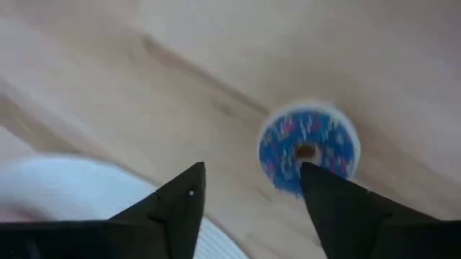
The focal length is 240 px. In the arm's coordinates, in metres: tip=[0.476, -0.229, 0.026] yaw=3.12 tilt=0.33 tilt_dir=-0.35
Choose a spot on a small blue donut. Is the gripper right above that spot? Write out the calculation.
Small blue donut: pixel (308, 150)
Going straight down, the gripper lands at: (259, 160)
Gap right in the image ≈ 0.024 m
Gap up in the image ≈ 0.009 m
Image right, in the arm's axes = (cos(yaw), sin(yaw)) = (cos(3.12), sin(3.12)) = (-1.000, 0.022)
Image up, in the arm's axes = (-sin(yaw), cos(yaw)) = (-0.022, -1.000)
Move = gap right * image right + gap up * image up = 0.024 * (-1.000, 0.022) + 0.009 * (-0.022, -1.000) = (-0.024, -0.008) m
Target = tip + move = (0.476, -0.229) + (-0.024, -0.008) = (0.452, -0.237) m
Distance to move = sqrt((-0.024)^2 + (-0.008)^2) = 0.025 m
Lined up (within 0.02 m)? 0.025 >= 0.02, so no
